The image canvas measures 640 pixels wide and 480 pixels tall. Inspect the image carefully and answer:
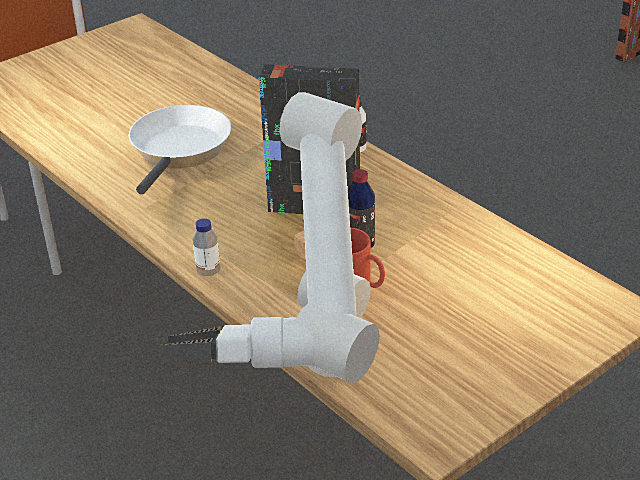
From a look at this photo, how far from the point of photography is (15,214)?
3.69 meters

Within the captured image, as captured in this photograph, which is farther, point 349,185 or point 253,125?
point 253,125

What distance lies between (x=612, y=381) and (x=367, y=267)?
1.13 metres

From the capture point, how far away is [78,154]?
102.91 inches

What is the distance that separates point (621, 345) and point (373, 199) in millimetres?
555

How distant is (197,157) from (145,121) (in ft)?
0.71

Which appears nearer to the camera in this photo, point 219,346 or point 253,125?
point 219,346

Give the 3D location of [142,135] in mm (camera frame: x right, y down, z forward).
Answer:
(-422, -249, 2644)

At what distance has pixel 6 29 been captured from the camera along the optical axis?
336.3 centimetres

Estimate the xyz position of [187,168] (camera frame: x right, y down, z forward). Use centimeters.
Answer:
(-30.4, -16.4, 255.0)

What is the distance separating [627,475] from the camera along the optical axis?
2698 millimetres

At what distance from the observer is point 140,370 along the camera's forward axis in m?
3.05

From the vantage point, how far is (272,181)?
2.35m

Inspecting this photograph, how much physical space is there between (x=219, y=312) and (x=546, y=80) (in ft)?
8.32

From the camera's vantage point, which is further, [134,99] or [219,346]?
[134,99]

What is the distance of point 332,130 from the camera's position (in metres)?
1.65

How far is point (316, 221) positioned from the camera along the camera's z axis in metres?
1.60
